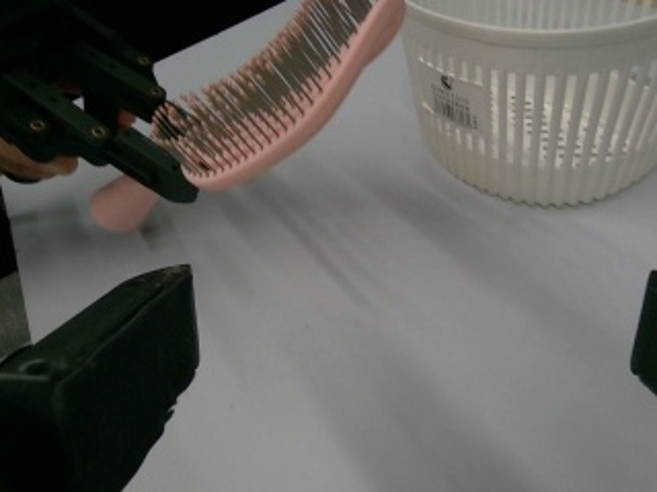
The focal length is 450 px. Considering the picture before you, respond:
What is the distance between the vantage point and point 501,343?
19.4cm

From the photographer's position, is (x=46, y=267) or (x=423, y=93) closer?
(x=423, y=93)

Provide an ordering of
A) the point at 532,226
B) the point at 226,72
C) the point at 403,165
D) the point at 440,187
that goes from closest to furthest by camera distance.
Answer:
1. the point at 532,226
2. the point at 440,187
3. the point at 403,165
4. the point at 226,72

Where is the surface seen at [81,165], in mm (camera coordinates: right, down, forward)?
(-213, -70, 406)

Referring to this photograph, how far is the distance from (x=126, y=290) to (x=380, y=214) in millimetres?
198

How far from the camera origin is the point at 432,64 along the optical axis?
217 mm

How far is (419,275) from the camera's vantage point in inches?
9.04

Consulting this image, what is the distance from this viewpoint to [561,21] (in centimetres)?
26.2

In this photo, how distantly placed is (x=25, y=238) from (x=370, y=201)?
266mm

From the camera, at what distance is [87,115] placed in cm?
21.1

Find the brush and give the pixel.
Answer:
(278, 97)

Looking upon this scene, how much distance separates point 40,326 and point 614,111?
335 mm

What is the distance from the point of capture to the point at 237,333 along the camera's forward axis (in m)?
0.24

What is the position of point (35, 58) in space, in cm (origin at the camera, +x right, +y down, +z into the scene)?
(-13.6, -8.8, 22.1)

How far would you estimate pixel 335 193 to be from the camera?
0.947 ft

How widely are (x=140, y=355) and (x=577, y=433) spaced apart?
16.4 cm

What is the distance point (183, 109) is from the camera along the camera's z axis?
0.24 metres

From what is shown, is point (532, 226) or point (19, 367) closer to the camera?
point (19, 367)

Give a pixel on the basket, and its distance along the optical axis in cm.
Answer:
(561,97), 18.0 cm
